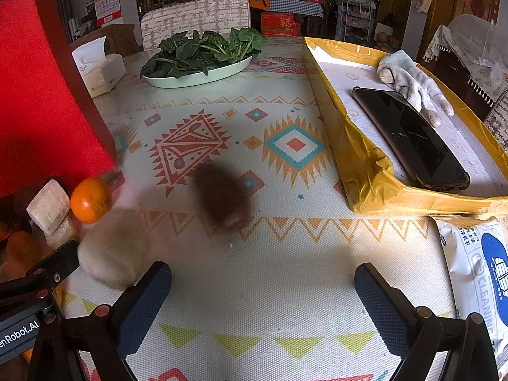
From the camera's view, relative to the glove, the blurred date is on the left.
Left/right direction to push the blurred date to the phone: right.
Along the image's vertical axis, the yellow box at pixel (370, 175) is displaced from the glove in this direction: down.
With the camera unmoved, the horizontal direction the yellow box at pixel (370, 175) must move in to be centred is left.
